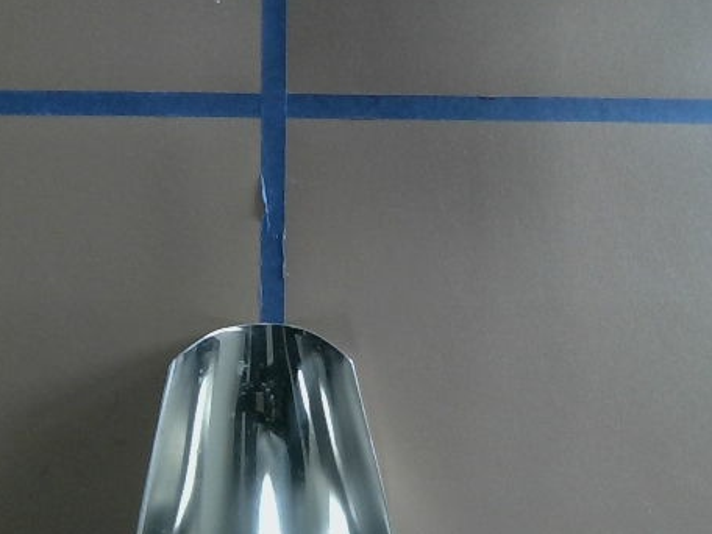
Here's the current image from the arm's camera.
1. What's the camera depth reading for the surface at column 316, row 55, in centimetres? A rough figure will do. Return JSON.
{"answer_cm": 30}
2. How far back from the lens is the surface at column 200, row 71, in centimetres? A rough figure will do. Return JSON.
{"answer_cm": 30}
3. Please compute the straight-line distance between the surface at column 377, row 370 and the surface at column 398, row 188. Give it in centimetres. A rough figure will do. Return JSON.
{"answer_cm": 8}
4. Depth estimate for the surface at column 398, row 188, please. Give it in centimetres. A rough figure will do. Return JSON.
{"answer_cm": 30}
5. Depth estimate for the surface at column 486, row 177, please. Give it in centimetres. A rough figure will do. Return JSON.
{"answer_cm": 30}
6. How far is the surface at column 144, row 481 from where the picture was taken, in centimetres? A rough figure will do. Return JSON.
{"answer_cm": 29}
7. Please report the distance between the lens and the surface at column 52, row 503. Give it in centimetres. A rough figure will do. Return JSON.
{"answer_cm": 29}
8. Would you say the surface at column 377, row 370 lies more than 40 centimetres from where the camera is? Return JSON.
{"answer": false}
